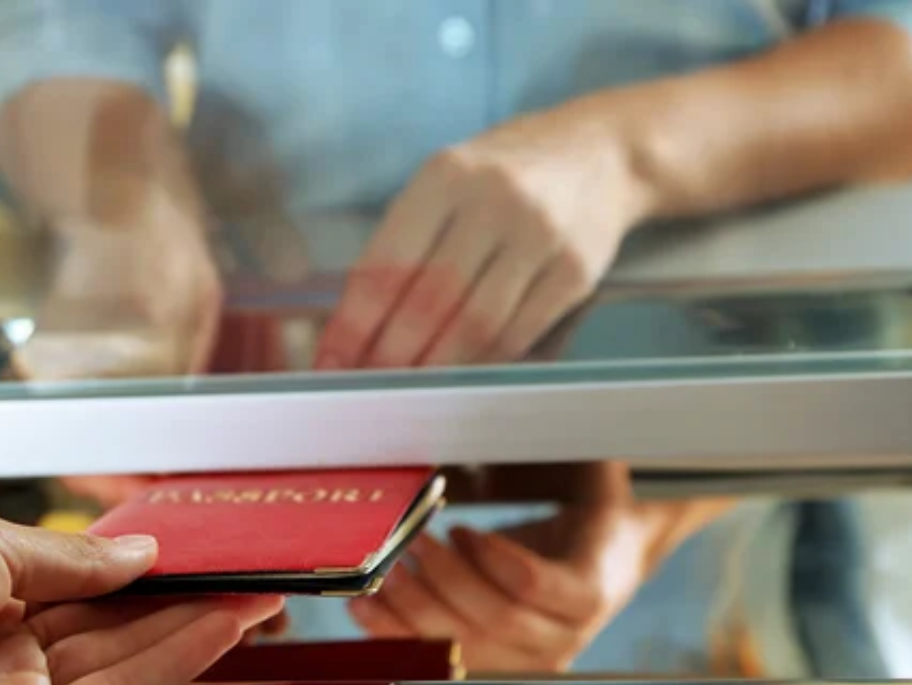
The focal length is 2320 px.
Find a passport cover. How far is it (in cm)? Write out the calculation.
Position in the image: (279, 527)
Endpoints: (95, 531), (442, 501)
Size in pixels = √((442 - 95)² + (531 - 501)²) = 348 px
Physical size ≈ 10.5 cm
Distance = focal length · physical size / size in pixels = 2320 · 10.5 / 348 = 70.0 cm
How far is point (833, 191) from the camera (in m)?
0.835
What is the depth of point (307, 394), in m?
0.748
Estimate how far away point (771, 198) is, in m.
0.840
